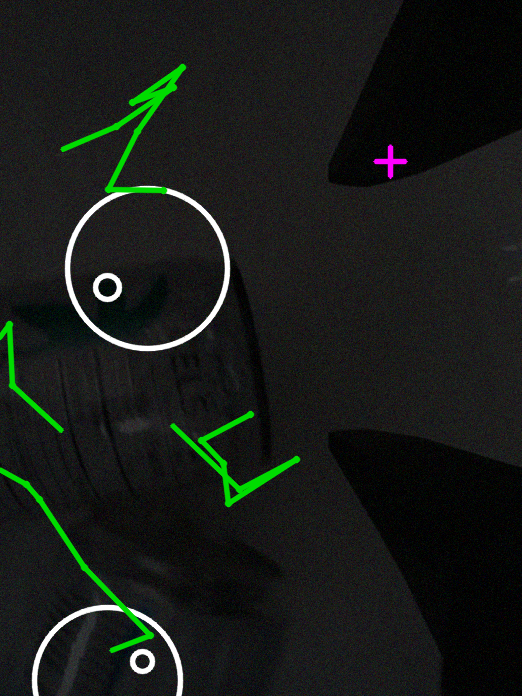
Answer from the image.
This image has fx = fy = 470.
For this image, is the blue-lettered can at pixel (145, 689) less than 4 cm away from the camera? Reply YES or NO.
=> NO.
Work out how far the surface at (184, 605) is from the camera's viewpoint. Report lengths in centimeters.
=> 8.9 cm.
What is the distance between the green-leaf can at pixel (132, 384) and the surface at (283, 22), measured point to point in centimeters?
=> 16.5 cm.
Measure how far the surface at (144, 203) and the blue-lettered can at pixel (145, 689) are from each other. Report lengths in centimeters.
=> 13.6 cm.
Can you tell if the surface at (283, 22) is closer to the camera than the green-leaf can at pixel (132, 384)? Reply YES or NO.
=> NO.
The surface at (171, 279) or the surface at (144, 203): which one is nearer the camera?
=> The surface at (171, 279).
